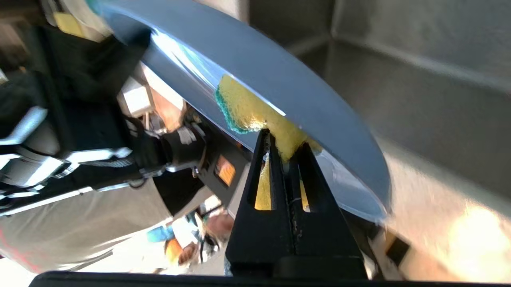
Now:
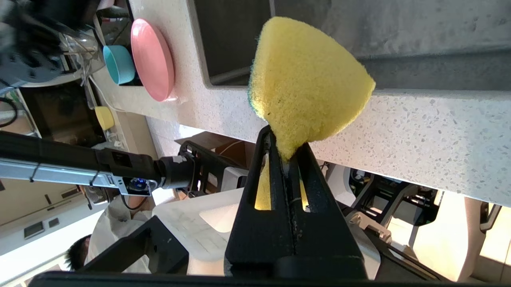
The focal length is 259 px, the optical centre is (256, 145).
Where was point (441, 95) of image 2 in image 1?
out of view
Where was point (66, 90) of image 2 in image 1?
out of view
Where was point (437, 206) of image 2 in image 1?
hidden
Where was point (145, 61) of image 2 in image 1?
out of view
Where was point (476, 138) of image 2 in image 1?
out of view
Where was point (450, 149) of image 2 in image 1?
out of view
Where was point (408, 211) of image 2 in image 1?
hidden
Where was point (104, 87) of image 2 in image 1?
out of view
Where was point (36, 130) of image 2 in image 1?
out of view
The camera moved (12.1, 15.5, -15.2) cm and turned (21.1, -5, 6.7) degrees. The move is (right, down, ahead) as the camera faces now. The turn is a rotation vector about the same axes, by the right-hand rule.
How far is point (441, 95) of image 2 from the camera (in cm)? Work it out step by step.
Match in image 1: out of view, so can't triangulate
Estimated depth ~ 24.4 cm
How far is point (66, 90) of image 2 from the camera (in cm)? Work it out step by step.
Match in image 1: out of view, so can't triangulate
Estimated depth ~ 127.7 cm
